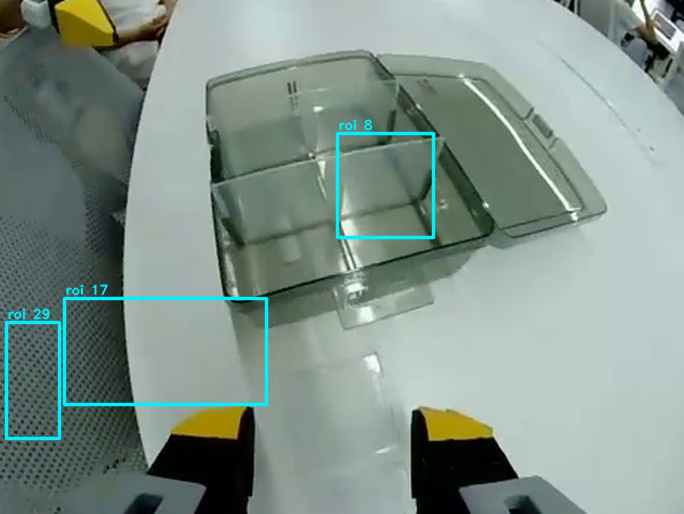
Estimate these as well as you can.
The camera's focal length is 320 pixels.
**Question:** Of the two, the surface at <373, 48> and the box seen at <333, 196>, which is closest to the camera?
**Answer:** box seen at <333, 196>

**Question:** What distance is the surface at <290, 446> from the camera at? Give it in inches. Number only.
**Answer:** 5.0

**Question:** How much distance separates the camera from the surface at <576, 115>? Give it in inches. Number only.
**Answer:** 10.0

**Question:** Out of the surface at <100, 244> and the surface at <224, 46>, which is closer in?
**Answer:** surface at <100, 244>

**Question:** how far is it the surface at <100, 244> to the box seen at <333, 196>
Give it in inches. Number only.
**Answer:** 8.4

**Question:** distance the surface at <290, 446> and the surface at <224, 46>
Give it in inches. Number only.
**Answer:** 15.3

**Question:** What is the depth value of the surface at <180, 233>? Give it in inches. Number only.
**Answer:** 6.9

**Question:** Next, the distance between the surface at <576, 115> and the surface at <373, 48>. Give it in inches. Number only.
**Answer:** 9.4

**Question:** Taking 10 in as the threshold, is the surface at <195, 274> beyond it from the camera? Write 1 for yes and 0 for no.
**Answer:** 0

